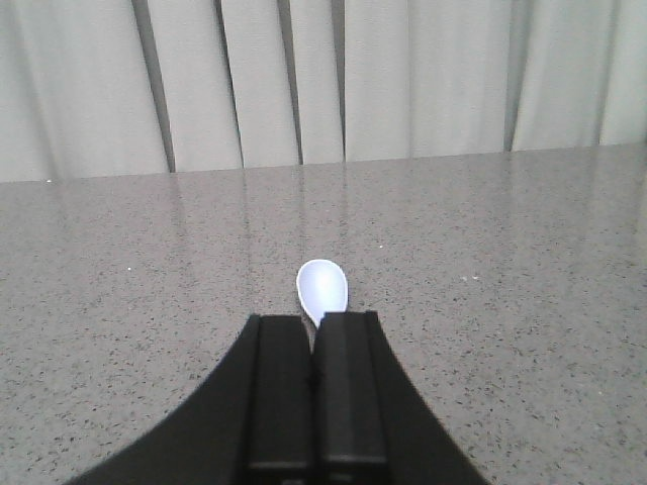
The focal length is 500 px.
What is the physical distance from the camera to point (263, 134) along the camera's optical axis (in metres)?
0.69

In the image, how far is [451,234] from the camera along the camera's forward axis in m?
0.47

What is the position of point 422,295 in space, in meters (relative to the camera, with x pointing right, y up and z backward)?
(0.082, -0.054, -0.370)

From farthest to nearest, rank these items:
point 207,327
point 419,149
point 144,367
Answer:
point 419,149, point 207,327, point 144,367

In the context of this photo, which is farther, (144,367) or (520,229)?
(520,229)

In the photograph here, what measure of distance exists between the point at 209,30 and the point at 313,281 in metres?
0.41

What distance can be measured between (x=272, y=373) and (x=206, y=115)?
0.62m

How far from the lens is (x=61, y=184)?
2.217 ft

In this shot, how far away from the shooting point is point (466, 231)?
468mm

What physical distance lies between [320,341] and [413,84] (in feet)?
2.11

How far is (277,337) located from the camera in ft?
0.33

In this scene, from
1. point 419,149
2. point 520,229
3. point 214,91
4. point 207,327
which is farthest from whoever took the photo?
point 419,149

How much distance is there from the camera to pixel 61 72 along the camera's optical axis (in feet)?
2.20

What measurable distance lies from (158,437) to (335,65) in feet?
2.08

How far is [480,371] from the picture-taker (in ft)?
0.95

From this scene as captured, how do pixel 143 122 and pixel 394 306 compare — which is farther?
pixel 143 122

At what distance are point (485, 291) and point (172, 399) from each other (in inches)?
9.07

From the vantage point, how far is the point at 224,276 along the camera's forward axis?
413 mm

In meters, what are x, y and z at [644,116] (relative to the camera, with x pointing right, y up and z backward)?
(0.461, 0.147, -0.696)

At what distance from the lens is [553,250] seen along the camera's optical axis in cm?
42.5

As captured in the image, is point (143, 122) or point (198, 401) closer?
point (198, 401)

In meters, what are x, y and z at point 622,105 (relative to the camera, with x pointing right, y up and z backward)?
(0.429, 0.162, -0.695)
